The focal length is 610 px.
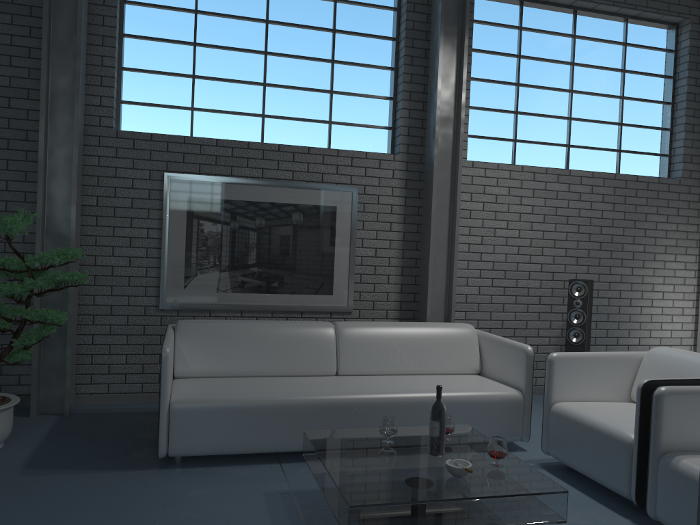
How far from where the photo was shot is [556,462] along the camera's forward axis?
3614 millimetres

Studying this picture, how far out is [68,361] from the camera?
13.4 feet

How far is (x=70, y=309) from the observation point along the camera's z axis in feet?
13.4

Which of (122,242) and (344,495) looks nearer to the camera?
(344,495)

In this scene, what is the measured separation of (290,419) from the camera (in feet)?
11.1

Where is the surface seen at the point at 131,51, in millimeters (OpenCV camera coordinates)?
(-1655, -1598, 4593)

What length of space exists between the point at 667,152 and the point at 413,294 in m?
2.96

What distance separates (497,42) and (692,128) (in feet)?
6.76

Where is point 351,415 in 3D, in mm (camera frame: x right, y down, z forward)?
(6, 881, 3478)

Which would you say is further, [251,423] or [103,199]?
[103,199]

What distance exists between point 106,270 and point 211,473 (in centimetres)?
191

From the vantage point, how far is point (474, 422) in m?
3.68

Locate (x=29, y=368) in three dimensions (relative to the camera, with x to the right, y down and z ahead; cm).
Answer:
(-227, 75, 430)

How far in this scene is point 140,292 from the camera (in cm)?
448

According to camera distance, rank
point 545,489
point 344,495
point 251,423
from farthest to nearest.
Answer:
point 251,423 > point 545,489 > point 344,495

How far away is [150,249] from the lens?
4.49 m

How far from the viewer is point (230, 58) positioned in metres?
4.78

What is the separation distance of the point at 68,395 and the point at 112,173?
1582 mm

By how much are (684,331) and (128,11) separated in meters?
5.60

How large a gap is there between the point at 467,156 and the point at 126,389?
11.1ft

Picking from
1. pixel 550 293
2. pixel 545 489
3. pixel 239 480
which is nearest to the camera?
pixel 545 489

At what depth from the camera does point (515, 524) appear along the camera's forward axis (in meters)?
2.34

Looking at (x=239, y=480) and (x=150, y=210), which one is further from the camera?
(x=150, y=210)
